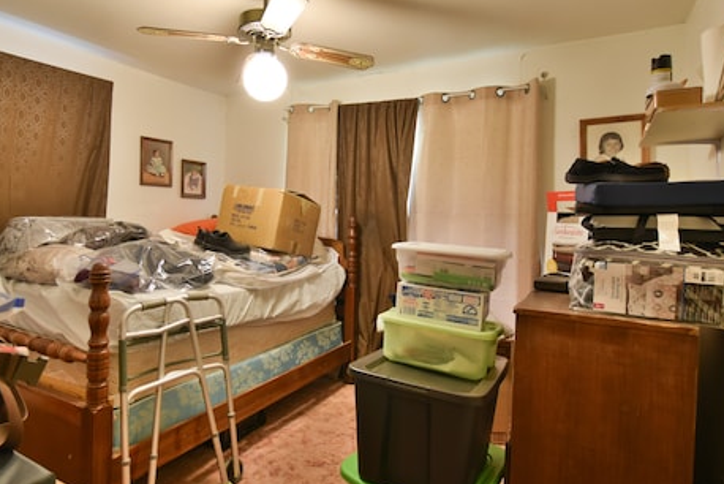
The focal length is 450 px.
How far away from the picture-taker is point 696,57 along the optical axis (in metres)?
2.33

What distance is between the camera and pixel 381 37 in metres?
2.78

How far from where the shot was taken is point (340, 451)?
7.87 ft

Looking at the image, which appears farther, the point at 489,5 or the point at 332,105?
the point at 332,105

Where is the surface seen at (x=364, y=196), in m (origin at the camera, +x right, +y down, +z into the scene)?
(0.00, -0.35, 3.51)

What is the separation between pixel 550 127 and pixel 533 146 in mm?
212

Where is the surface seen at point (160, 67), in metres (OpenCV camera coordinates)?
(-1.55, -1.34, 3.27)

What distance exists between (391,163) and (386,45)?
33.8 inches

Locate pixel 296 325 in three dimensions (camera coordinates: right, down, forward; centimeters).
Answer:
(-42, 51, 283)

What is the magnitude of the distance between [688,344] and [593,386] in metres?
0.24

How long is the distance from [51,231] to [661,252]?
2829 mm

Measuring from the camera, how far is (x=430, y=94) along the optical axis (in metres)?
3.29

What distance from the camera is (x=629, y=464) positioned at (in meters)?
1.26

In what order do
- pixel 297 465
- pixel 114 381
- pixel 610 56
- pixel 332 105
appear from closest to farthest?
1. pixel 114 381
2. pixel 297 465
3. pixel 610 56
4. pixel 332 105

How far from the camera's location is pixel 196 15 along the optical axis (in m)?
2.37

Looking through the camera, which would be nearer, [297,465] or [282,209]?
[297,465]

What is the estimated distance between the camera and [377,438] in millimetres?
1449

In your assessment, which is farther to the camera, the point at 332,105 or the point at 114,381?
the point at 332,105

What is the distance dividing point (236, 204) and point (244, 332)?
3.54ft

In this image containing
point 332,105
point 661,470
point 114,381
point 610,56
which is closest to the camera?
point 661,470

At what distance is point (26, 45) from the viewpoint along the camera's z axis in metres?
2.58

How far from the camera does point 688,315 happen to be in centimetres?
127

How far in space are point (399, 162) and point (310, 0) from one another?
4.64 ft
